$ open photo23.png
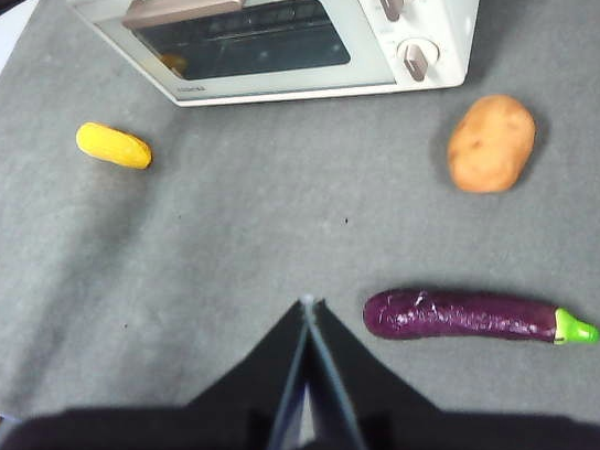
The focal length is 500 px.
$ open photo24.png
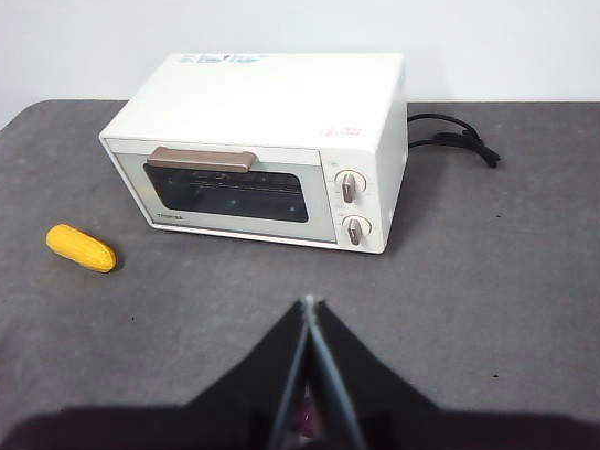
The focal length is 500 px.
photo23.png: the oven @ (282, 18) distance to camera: 44 cm
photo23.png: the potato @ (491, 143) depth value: 40 cm
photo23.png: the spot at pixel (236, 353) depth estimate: 49 cm
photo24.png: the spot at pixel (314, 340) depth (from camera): 11 cm
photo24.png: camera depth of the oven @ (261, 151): 58 cm
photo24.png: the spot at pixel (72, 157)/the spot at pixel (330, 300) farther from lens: the spot at pixel (72, 157)
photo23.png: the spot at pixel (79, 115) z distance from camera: 78 cm
